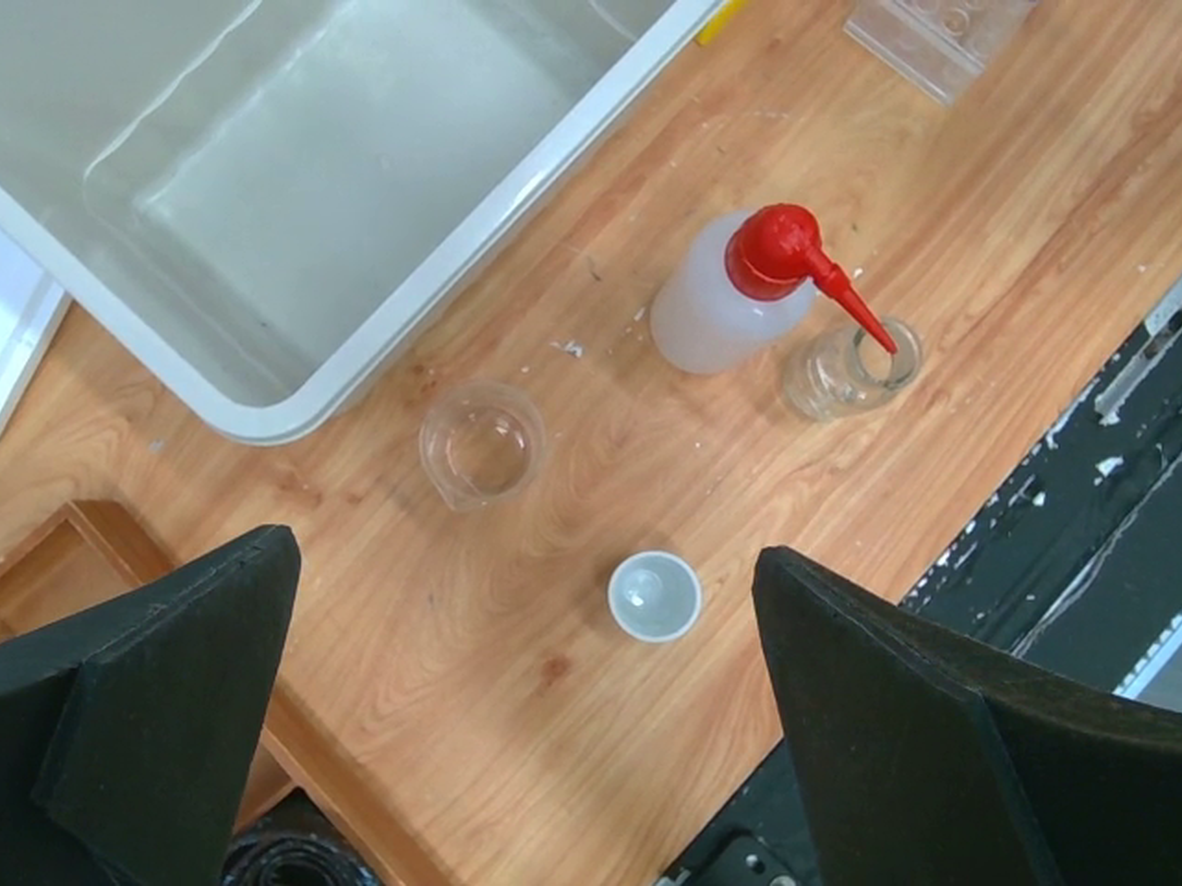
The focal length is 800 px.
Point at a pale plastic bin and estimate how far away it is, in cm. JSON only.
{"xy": [265, 165], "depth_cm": 43.9}
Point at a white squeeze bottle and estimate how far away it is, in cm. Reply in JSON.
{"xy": [737, 296], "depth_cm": 32.9}
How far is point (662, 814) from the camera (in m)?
0.423
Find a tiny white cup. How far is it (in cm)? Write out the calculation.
Position in the image: (656, 589)
Edge pixels: (608, 596), (700, 596)
Size in the image = 700 - 608 = 92 px
Physical size ~ 4.6 cm
Distance from the camera = focal length * physical size / size in the image = 800 * 4.6 / 92 = 40.0 cm
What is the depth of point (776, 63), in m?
0.453
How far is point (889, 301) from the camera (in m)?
0.445
